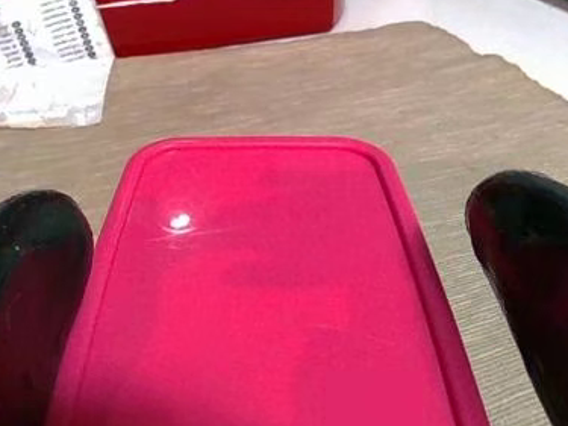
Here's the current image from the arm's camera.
A string stretched from the pink lidded container near (268,319) to point (343,56) would measure 28.7cm.
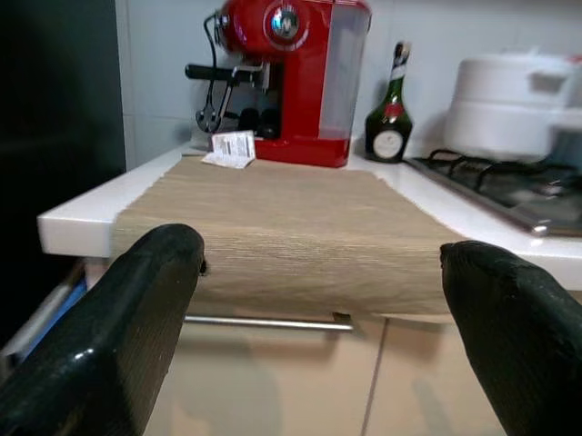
A string stretched from the drawer handle near (264,322) to the beige mat near (281,204) would measure 13.4cm.
